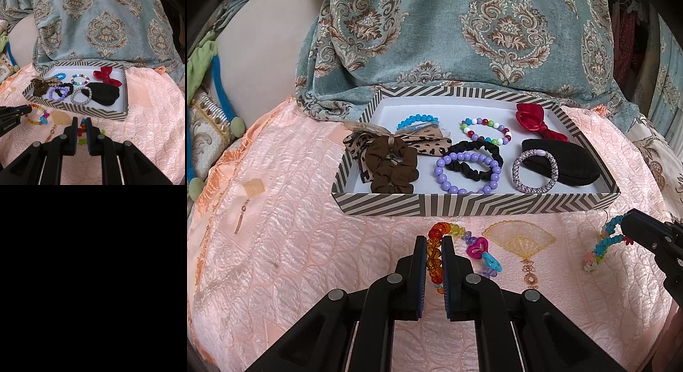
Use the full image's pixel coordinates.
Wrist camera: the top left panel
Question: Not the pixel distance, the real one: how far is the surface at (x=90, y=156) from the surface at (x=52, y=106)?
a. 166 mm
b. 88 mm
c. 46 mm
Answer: a

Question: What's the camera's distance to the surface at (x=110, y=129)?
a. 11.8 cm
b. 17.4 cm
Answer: b

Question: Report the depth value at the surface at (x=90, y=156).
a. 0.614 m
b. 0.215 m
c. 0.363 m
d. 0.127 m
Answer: d

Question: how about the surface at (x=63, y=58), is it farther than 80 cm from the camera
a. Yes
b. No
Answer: b

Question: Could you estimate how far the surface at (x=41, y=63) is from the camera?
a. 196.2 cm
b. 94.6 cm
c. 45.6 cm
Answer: c

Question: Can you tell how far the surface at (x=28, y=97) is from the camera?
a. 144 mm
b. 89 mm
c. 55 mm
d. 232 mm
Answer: d

